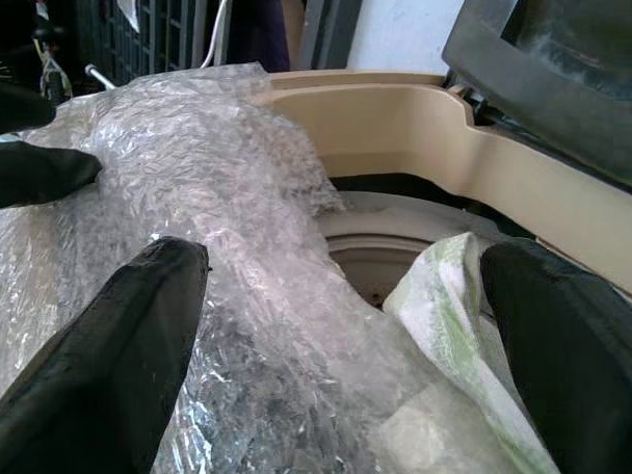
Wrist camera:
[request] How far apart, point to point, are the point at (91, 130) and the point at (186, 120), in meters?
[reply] 0.055 meters
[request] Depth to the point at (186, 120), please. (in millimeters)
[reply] 211 millimeters
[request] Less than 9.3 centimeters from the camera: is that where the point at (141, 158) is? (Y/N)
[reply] N
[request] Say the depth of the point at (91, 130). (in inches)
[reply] 8.7 inches
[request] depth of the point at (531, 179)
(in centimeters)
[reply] 35.8 centimeters
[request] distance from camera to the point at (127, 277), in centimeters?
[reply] 7.2 centimeters
